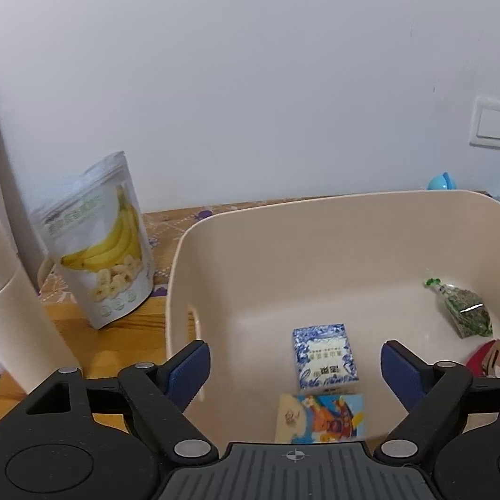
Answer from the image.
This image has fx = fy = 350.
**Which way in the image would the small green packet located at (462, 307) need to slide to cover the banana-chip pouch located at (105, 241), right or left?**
left

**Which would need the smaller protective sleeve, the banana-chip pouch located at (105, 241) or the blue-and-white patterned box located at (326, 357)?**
the blue-and-white patterned box

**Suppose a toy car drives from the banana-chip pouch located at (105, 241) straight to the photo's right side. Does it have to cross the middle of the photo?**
yes

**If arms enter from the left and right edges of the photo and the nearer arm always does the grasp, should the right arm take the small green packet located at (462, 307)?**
yes

